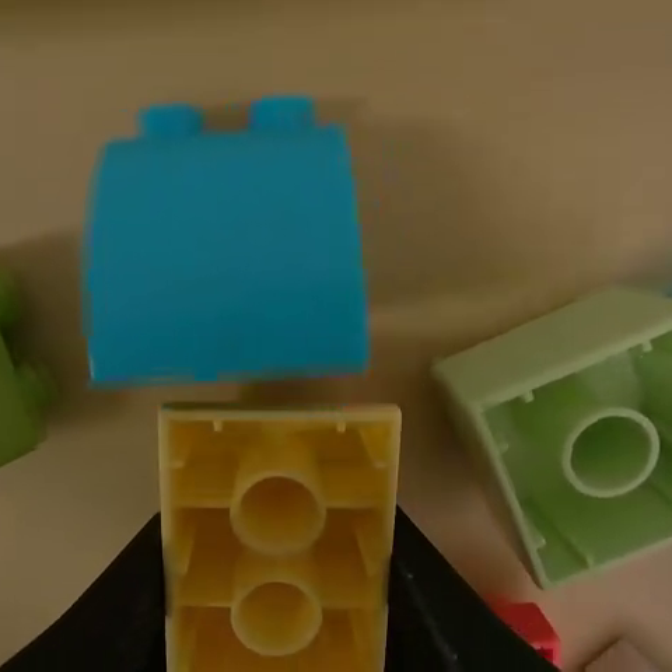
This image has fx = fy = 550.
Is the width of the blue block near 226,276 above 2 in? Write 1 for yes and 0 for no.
0
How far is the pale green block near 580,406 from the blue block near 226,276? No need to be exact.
2 in
